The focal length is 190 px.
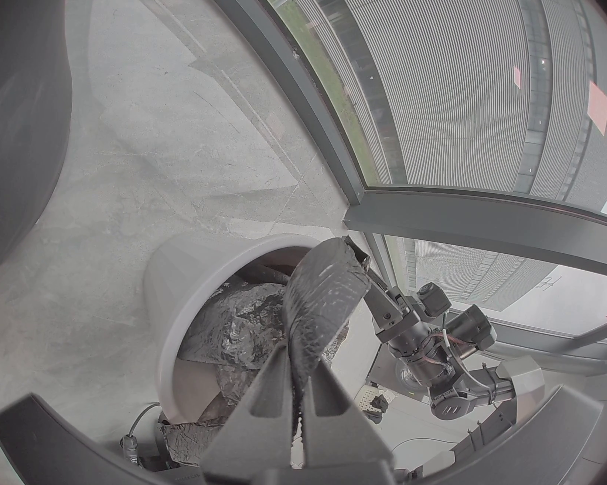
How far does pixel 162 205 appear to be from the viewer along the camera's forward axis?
261 mm

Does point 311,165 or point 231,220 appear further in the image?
point 311,165

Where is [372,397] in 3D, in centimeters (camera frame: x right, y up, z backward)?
(68.3, -149.1, -148.3)

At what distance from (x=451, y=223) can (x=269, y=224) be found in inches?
20.65

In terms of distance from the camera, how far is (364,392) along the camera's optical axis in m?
1.566

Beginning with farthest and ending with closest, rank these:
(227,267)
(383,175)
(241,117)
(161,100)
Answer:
(383,175) → (241,117) → (161,100) → (227,267)

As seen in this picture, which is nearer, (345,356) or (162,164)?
(162,164)

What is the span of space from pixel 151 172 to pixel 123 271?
0.162 meters

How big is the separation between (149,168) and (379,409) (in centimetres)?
219.2

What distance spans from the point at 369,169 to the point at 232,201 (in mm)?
505

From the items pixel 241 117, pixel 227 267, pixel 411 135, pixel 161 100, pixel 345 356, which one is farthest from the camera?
pixel 345 356

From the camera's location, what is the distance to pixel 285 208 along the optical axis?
1.572 feet

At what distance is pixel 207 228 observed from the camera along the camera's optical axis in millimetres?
331

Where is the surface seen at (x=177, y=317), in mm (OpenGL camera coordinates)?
(-72, -43, -92)

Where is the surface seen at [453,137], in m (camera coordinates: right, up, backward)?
(0.407, 0.281, -0.402)

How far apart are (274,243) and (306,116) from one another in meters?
0.464

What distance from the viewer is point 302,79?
0.387 metres

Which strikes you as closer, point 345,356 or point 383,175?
point 383,175

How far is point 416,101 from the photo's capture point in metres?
0.377

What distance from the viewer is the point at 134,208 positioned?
227mm

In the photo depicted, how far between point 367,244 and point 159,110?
918 mm

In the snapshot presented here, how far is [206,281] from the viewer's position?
10.4cm

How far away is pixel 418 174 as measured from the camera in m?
0.567
